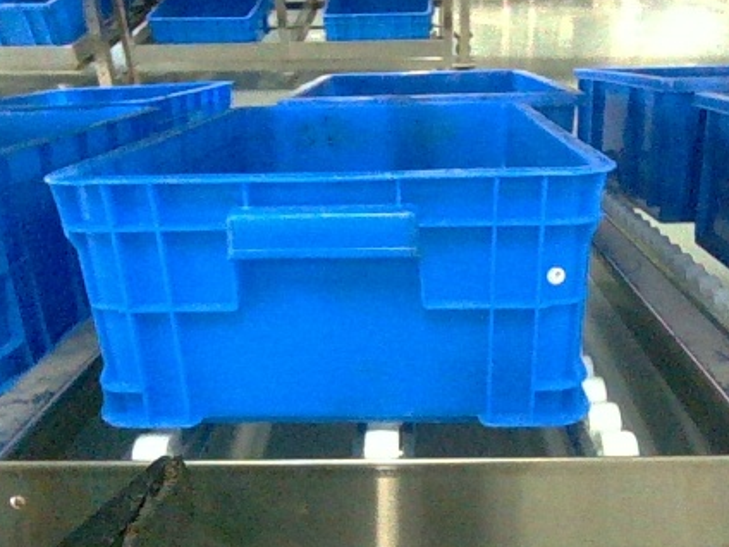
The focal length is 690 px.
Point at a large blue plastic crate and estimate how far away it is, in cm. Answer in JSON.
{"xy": [296, 260], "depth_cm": 38.8}
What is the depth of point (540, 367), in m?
0.42
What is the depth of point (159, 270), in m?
0.39
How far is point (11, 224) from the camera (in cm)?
48.2
